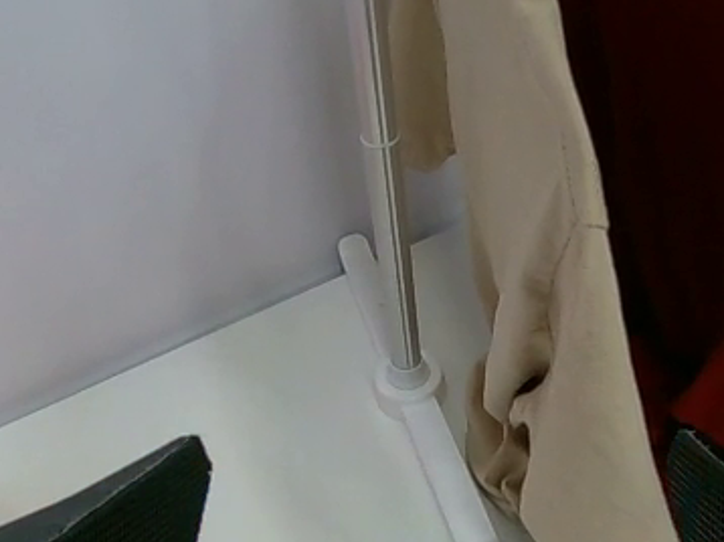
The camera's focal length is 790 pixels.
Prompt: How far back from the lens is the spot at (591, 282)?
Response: about 11.3 in

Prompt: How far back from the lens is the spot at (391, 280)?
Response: about 22.3 in

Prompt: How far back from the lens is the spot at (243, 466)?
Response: about 25.1 in

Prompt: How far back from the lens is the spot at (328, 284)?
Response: about 30.5 in

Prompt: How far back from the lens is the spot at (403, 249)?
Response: about 21.5 in

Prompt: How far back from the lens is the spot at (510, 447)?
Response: about 21.8 in

